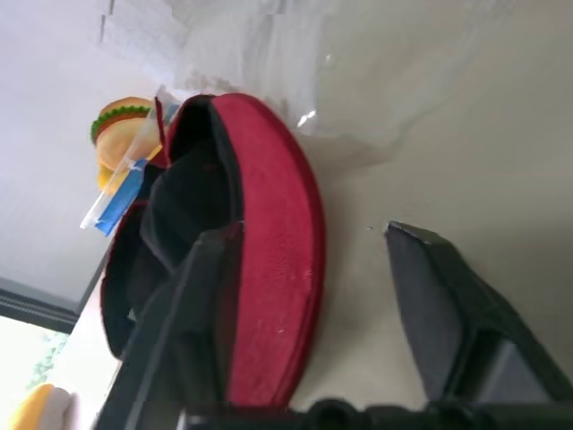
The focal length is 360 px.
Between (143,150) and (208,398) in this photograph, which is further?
(143,150)

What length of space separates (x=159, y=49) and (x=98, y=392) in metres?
0.424

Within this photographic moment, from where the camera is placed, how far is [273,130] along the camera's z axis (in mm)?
168

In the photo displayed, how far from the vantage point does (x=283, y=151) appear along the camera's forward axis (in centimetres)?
15.9

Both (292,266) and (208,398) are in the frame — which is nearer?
(208,398)

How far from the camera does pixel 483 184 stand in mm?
106

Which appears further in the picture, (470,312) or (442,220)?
(442,220)

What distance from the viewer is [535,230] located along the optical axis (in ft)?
0.293

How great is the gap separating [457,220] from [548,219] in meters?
0.023

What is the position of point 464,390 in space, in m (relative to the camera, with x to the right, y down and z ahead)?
(0.036, 0.035, 0.070)

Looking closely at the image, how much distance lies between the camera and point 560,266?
0.081 metres

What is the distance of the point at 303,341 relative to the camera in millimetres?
128

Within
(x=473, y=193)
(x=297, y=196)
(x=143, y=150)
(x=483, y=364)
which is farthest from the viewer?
(x=143, y=150)

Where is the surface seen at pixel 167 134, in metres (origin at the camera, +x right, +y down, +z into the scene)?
(-0.086, -0.059, 0.255)

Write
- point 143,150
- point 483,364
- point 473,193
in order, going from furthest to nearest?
point 143,150, point 473,193, point 483,364

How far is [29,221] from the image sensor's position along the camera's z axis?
63.4cm

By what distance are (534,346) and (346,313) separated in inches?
2.66

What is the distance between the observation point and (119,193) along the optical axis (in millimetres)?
407

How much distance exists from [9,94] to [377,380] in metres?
0.745

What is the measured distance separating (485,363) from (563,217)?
4.6 cm

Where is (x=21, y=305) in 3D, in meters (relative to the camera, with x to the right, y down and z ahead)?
(-0.494, 0.165, 0.647)

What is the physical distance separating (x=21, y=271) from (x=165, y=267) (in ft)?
1.928

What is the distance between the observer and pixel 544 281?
0.082 meters
